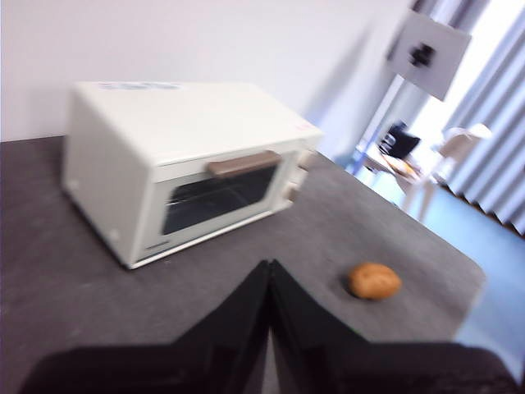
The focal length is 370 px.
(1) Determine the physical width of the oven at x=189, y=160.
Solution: About 10.7 in
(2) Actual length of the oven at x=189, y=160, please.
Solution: About 16.2 in
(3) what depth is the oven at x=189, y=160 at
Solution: About 18.0 in
